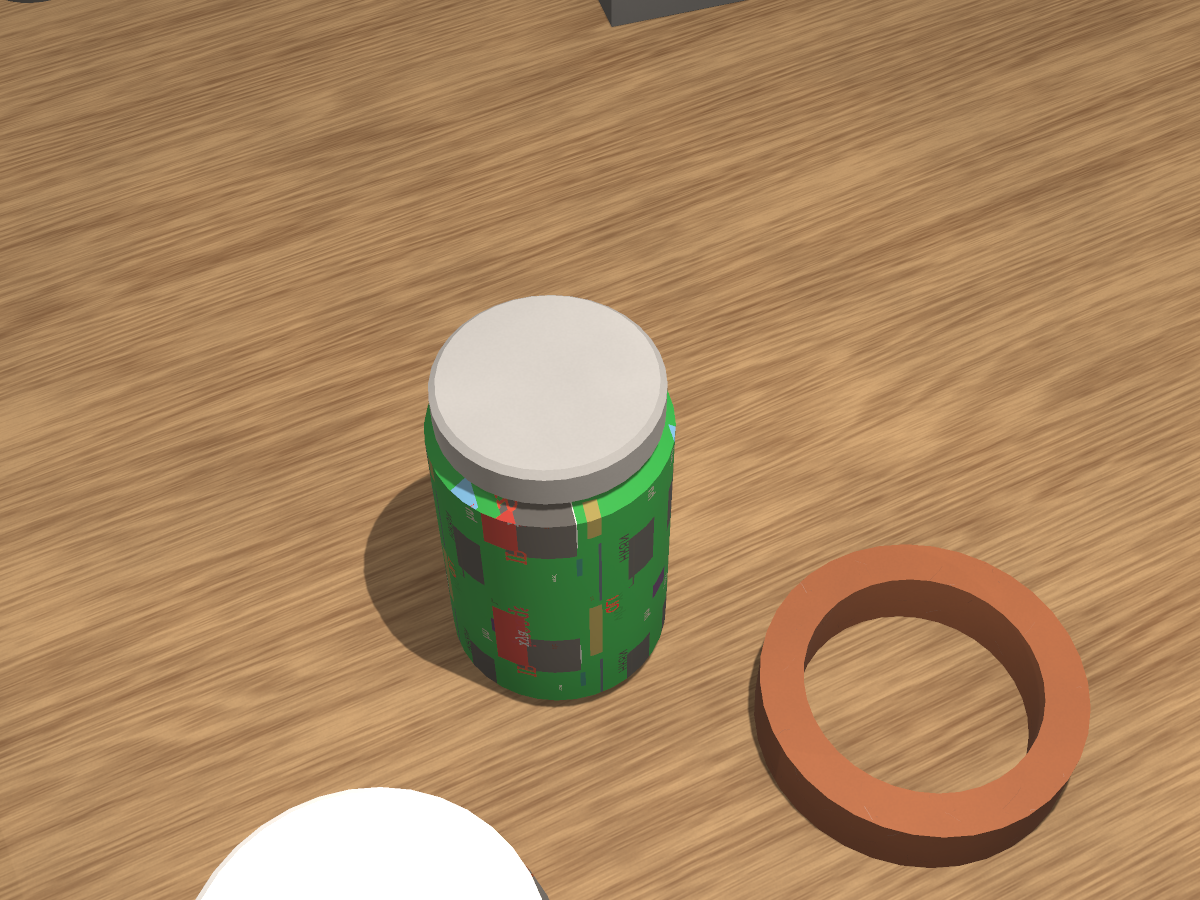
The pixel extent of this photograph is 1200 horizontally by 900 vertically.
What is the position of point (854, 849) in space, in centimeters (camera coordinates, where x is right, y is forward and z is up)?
(7.9, 47.3, -12.4)

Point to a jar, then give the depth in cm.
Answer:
(553, 492), 40.9 cm

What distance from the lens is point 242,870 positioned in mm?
335

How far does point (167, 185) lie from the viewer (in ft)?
2.148

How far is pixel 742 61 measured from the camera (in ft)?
2.302

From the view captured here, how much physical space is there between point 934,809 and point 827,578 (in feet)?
0.280

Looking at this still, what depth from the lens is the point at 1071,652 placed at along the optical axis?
0.488m

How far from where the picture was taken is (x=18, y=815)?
0.482 meters

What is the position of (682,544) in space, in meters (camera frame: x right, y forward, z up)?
(0.029, 0.542, -0.034)

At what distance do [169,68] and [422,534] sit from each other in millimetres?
292

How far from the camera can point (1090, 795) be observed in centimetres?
48.4

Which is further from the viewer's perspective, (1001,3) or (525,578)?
(1001,3)

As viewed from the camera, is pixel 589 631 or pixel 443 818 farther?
pixel 589 631

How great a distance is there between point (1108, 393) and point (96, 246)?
0.413 m

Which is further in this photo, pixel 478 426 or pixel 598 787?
pixel 598 787

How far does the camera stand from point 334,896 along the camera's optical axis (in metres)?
0.331

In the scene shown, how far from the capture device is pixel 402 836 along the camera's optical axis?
0.339 metres

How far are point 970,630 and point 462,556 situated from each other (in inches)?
7.14
